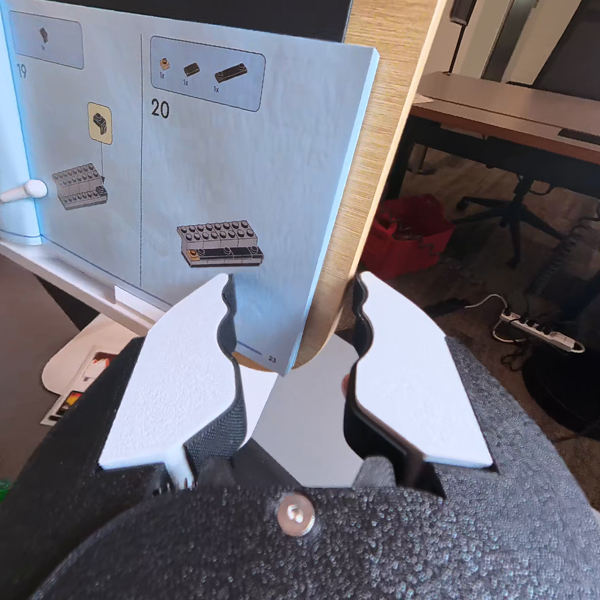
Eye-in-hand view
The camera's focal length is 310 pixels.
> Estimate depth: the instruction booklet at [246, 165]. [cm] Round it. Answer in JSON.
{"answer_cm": 12}
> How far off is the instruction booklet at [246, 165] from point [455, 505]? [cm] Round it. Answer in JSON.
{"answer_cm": 12}
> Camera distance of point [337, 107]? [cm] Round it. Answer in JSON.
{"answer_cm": 10}
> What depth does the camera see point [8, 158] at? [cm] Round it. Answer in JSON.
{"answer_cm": 17}
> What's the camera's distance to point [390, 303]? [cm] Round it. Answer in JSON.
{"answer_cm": 11}
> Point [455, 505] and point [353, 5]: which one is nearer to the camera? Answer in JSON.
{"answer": "point [455, 505]"}
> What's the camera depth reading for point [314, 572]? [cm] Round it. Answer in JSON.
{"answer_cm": 4}
